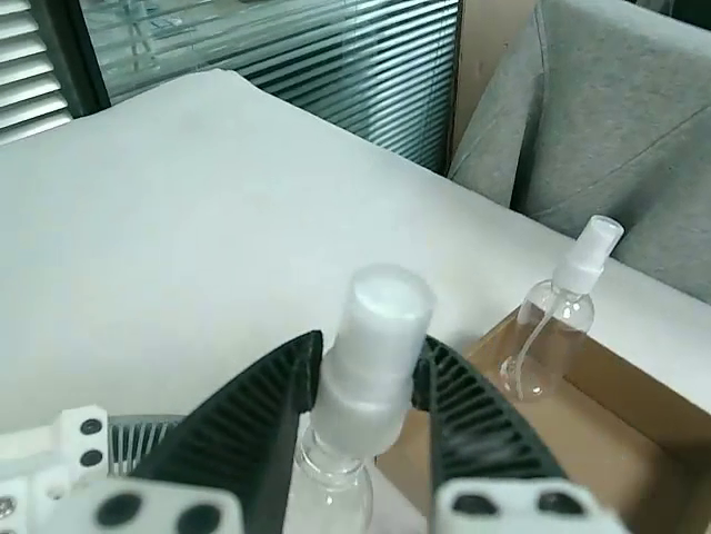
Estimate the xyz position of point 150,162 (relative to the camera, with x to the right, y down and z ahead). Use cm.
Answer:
(-24.0, -11.8, 56.7)

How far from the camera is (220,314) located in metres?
0.427

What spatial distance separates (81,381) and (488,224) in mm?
406

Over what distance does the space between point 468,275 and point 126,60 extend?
1.926 ft

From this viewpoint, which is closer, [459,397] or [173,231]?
[459,397]

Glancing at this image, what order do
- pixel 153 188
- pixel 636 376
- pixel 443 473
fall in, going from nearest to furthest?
pixel 443 473
pixel 636 376
pixel 153 188

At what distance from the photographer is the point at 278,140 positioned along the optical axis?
0.624 meters

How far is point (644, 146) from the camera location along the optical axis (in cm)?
43.8

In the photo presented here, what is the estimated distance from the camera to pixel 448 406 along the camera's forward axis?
3.91 inches

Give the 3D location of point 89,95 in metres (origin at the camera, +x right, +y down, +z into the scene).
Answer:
(-0.371, -0.233, 0.681)

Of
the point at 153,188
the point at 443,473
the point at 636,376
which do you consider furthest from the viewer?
the point at 153,188

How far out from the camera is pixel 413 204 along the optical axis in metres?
0.554

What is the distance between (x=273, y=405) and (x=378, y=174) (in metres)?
0.510

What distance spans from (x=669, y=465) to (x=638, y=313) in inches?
6.09

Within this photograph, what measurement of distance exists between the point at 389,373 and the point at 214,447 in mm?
46

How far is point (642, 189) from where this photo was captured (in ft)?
1.523

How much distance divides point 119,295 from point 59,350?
0.210 ft

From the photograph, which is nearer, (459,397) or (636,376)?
(459,397)

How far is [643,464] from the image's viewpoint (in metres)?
0.364

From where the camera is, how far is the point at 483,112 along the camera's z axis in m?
0.554

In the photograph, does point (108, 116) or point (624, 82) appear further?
point (108, 116)

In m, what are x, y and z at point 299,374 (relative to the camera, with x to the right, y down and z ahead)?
(-0.015, 0.025, 0.117)

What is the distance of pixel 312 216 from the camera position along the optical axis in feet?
1.732
